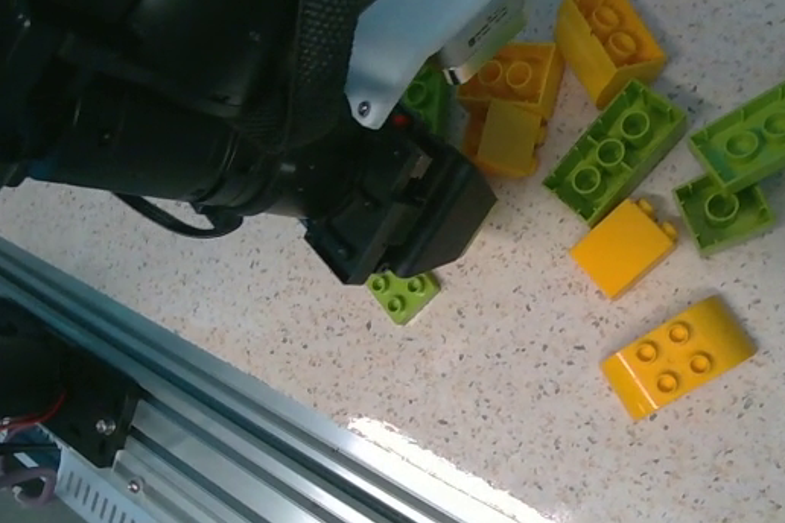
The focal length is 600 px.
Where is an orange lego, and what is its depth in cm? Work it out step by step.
Location: (607, 46)
Edges: (569, 66), (640, 18)
Size in the image = sqrt((640 - 569)**2 + (66 - 18)**2) = 86 px
True size ~ 3.9 cm
Distance = focal length * true size / size in the image = 600 * 3.9 / 86 = 27.2 cm
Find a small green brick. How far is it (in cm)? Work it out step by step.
Location: (721, 221)
Edges: (714, 181), (739, 241)
Size in the image = sqrt((739 - 714)**2 + (241 - 181)**2) = 65 px
True size ~ 2.9 cm
Distance = focal length * true size / size in the image = 600 * 2.9 / 65 = 26.8 cm
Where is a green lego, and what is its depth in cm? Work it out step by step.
Location: (618, 152)
Edges: (590, 128), (645, 176)
Size in the image = sqrt((645 - 590)**2 + (176 - 128)**2) = 73 px
True size ~ 3.5 cm
Distance = focal length * true size / size in the image = 600 * 3.5 / 73 = 28.8 cm
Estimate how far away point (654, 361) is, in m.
0.27
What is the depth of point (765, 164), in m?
0.24
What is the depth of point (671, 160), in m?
0.29
